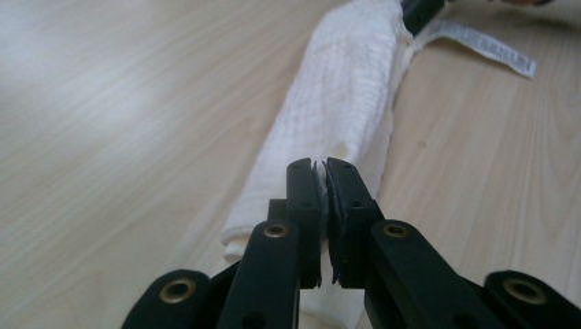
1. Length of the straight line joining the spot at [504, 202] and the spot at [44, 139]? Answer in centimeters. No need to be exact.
29
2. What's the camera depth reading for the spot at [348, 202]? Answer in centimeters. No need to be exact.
8
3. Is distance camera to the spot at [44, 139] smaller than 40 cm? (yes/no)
yes
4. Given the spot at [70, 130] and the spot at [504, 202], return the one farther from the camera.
spot at [70, 130]
